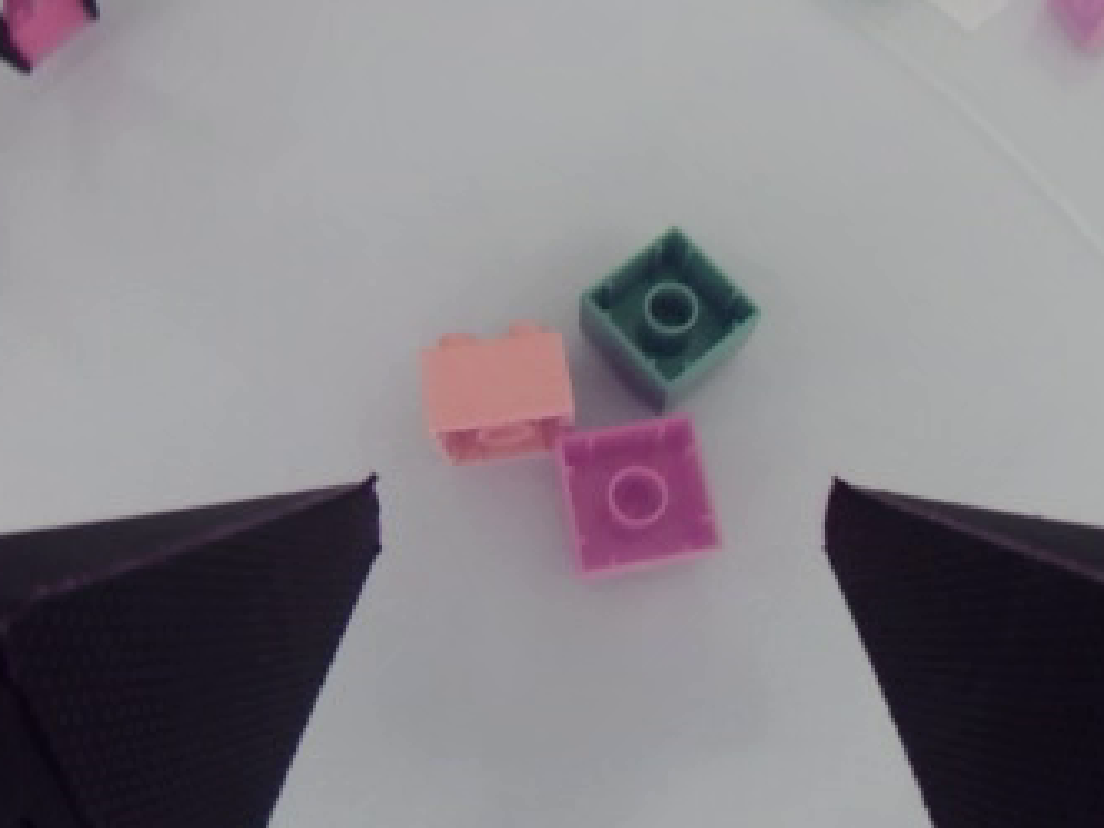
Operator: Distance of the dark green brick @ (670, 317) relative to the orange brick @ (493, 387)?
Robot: 2.0 inches.
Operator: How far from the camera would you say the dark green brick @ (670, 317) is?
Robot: 7.4 inches.
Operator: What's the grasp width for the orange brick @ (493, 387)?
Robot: 1.3 inches.
